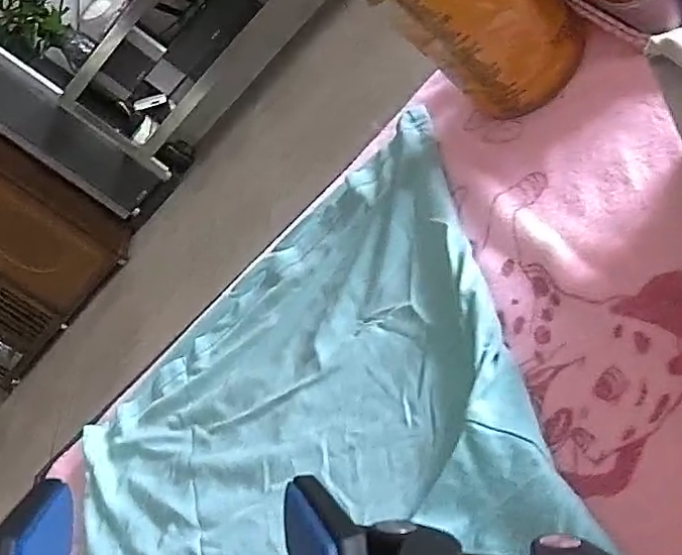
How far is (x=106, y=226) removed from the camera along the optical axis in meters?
2.438

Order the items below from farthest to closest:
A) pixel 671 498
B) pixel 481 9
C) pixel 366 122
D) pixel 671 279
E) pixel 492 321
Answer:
pixel 366 122
pixel 481 9
pixel 492 321
pixel 671 279
pixel 671 498

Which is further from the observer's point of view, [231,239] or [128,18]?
[128,18]

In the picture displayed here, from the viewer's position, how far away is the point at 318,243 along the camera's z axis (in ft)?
1.826

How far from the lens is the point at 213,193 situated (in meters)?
2.134

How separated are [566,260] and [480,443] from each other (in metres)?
0.102

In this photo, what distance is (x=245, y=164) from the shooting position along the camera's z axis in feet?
6.785

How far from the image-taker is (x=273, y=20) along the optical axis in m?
2.294

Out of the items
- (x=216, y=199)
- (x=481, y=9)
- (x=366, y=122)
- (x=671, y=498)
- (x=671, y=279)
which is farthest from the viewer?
(x=216, y=199)

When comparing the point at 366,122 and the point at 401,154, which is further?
the point at 366,122

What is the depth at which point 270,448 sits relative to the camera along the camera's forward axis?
1.428 feet

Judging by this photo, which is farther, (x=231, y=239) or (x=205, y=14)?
(x=205, y=14)

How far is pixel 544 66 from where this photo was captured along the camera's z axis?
0.424m

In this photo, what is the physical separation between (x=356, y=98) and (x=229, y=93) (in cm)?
83.2

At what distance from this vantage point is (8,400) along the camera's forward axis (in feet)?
8.430

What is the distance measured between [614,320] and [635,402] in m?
0.042

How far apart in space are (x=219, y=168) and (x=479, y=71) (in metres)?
1.859

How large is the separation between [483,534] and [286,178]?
155.4 cm

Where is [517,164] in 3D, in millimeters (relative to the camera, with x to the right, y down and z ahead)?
(103, -65, 425)

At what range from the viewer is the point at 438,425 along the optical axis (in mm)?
347

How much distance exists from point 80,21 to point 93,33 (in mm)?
67

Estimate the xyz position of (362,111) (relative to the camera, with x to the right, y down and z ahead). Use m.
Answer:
(0.056, -0.373, 1.676)

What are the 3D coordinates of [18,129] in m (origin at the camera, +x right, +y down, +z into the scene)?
(-1.036, -0.498, 2.264)
